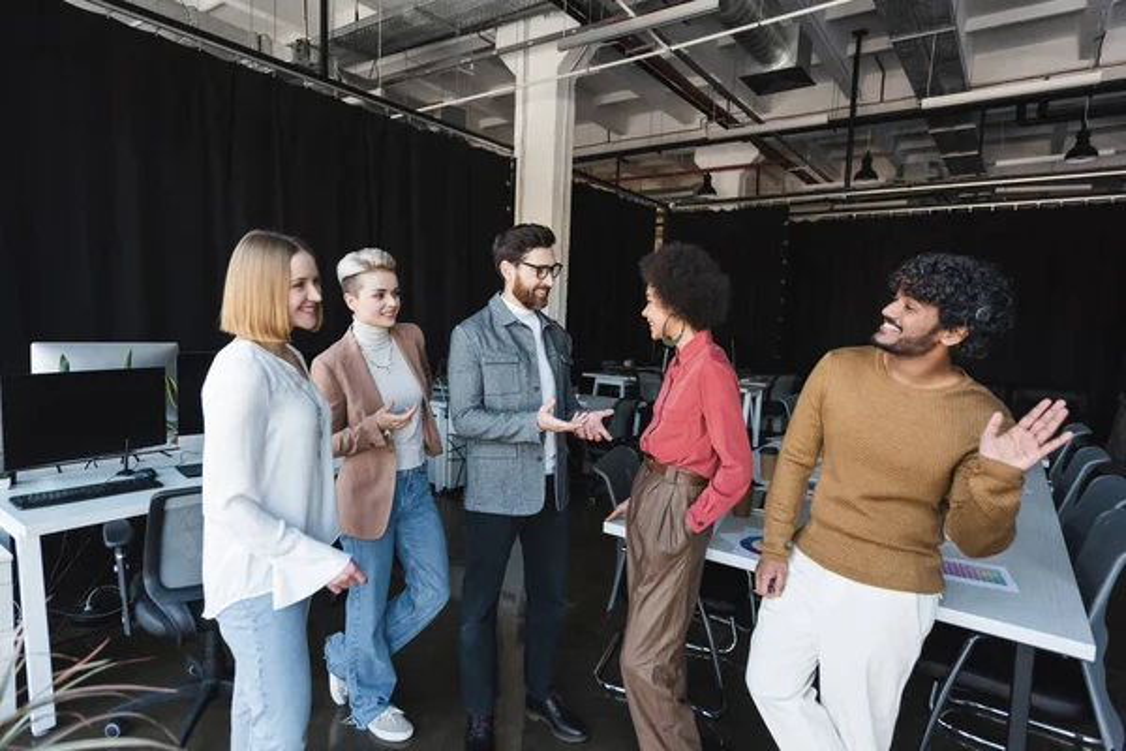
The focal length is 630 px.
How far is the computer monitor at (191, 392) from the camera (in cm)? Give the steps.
Edge pixels: (196, 350), (196, 435)
Actual size: about 38.3 cm
Apparent size = 435 - 350 = 85 px
Distance from the camera = focal length * actual size / apparent size = 630 * 38.3 / 85 = 283.9 cm
